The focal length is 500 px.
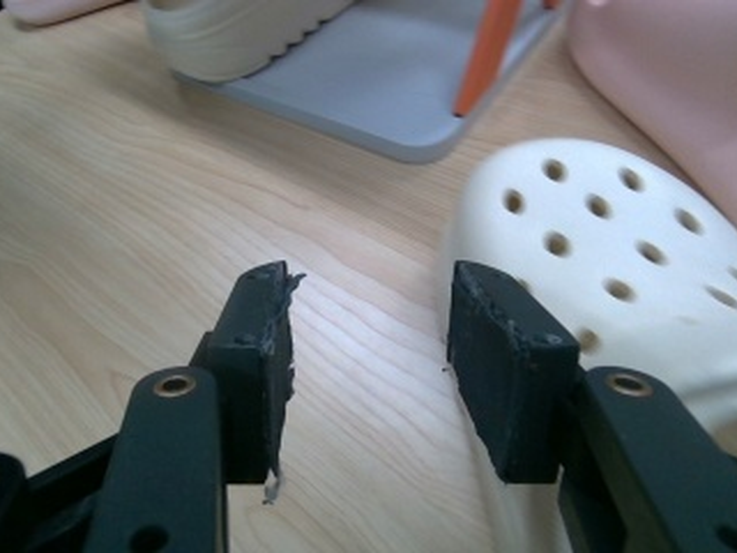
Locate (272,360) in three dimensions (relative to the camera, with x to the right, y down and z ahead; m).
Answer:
(-0.015, 0.013, 0.077)

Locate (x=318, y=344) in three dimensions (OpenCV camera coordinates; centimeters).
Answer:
(-2.3, 3.1, 22.6)

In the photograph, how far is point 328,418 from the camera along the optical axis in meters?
0.207

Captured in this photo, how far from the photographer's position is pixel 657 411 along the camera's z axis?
0.067 m

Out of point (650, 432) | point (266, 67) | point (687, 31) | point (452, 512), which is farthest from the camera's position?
point (266, 67)

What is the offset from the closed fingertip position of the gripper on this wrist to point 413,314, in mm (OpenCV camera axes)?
(19, 11, 115)

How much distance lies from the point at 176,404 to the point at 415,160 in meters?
0.229

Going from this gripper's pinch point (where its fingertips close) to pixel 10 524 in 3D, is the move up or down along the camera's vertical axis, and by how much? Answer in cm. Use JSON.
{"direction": "down", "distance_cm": 2.0}

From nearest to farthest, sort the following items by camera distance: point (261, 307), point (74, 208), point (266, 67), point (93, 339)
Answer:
point (261, 307) < point (93, 339) < point (74, 208) < point (266, 67)

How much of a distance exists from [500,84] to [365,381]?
0.190 metres

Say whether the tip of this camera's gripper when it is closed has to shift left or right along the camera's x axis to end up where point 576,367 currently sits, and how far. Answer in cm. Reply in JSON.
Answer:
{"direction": "right", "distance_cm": 3.0}

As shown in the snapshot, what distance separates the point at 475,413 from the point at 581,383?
0.023m

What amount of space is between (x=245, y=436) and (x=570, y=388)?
4.9cm

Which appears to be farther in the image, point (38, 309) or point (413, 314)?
point (38, 309)

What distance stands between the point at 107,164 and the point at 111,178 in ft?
0.051

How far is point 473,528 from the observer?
0.584 feet

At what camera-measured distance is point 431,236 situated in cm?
24.9

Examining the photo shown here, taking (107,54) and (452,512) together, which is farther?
(107,54)

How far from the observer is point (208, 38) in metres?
0.298

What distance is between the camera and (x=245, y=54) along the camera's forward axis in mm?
316

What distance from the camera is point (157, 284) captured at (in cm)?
25.9

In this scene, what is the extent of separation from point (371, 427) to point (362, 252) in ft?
0.286

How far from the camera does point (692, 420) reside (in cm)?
6.6

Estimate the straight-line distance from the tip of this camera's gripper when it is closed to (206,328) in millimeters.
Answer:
151

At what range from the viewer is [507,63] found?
293mm

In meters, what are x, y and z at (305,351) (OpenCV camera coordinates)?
(-0.029, 0.034, 0.225)

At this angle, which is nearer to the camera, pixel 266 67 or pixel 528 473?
pixel 528 473
